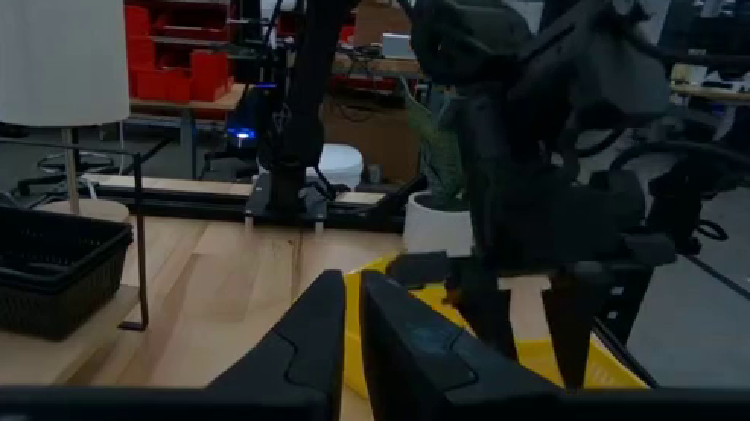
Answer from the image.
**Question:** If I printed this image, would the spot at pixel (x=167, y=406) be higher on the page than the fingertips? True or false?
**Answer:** false

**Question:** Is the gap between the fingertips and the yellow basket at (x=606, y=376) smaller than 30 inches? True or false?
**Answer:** true

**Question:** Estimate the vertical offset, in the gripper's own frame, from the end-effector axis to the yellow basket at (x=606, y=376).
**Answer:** down: 8.3 inches

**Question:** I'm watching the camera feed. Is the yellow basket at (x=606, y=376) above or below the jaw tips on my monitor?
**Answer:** below

